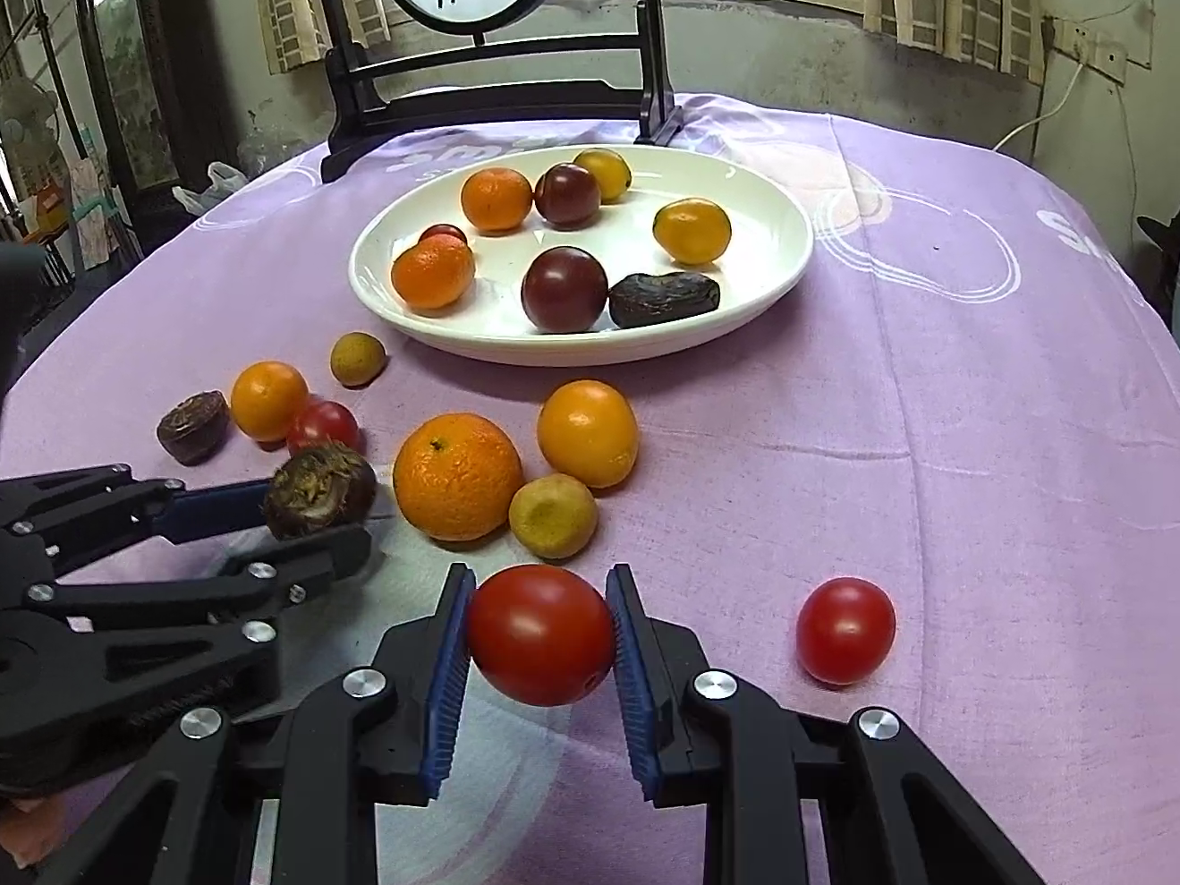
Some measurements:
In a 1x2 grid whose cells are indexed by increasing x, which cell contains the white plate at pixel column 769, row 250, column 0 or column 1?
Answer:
Column 1
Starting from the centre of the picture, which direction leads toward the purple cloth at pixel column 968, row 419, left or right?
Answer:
Right
